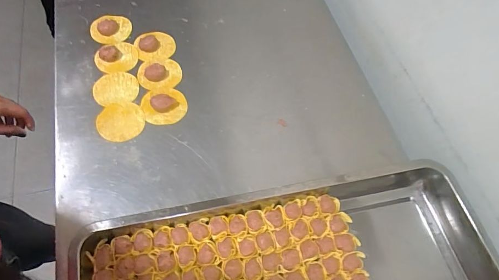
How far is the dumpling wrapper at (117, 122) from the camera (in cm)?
60.9
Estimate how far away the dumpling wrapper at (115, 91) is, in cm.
63.9
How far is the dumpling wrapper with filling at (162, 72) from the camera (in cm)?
64.9
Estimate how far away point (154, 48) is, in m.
0.68
